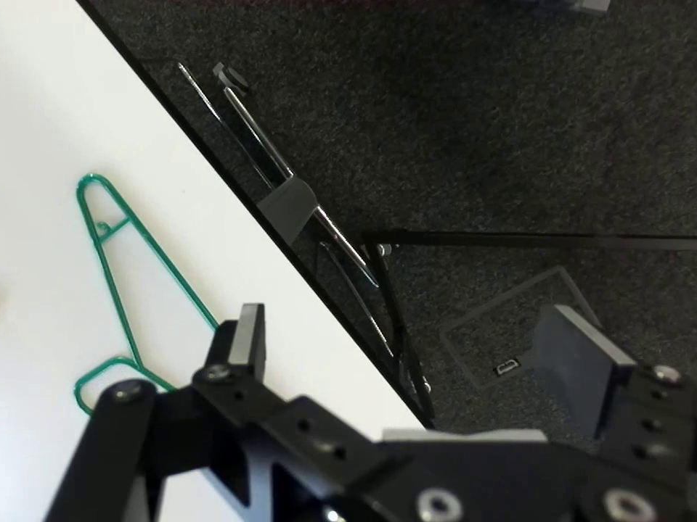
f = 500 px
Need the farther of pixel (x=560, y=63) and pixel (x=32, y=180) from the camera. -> Pixel (x=560, y=63), I'd say.
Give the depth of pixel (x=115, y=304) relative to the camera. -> Approximately 54.0 cm.
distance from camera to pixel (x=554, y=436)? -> It's about 140.9 cm away.
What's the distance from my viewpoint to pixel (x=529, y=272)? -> Approximately 127.0 cm.
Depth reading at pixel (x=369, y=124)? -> 118.6 cm or so.
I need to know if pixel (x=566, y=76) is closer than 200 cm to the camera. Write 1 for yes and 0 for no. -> 1
